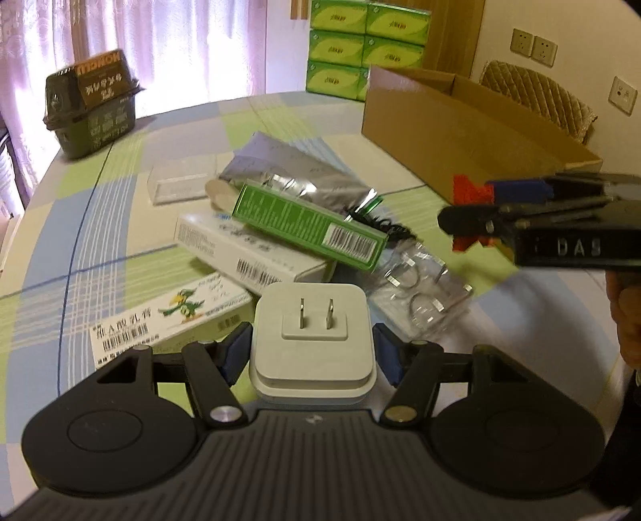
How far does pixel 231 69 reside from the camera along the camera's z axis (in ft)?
4.00

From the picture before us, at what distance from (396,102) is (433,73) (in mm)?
162

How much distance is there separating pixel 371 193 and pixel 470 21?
3.148 ft

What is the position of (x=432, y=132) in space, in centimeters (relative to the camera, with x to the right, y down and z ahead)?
(14.9, -15.6, 33.5)

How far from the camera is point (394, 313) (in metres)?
0.22

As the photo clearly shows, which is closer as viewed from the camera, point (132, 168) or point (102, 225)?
point (102, 225)

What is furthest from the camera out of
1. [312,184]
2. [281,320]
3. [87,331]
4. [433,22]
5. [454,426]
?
[433,22]

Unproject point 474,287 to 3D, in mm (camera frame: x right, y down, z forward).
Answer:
(154, 31, 257)

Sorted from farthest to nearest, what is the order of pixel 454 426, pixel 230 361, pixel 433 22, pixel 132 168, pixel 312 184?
pixel 433 22 → pixel 132 168 → pixel 312 184 → pixel 230 361 → pixel 454 426

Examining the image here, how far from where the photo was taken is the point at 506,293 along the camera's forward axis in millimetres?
252

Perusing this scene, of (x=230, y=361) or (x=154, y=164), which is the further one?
(x=154, y=164)

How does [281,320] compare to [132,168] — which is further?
[132,168]

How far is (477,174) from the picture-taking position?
0.29 meters

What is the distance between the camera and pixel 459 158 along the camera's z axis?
310 mm

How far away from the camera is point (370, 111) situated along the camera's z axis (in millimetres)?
437

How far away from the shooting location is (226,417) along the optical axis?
0.06 m

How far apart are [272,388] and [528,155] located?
0.29m

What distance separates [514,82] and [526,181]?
2.759ft

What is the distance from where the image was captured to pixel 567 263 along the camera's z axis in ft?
0.28

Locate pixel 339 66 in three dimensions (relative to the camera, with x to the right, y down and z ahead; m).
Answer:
(0.057, -0.431, 0.582)

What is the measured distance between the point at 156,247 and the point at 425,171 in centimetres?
34.1

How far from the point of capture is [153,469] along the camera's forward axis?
3.9 centimetres

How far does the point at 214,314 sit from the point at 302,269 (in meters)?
0.07
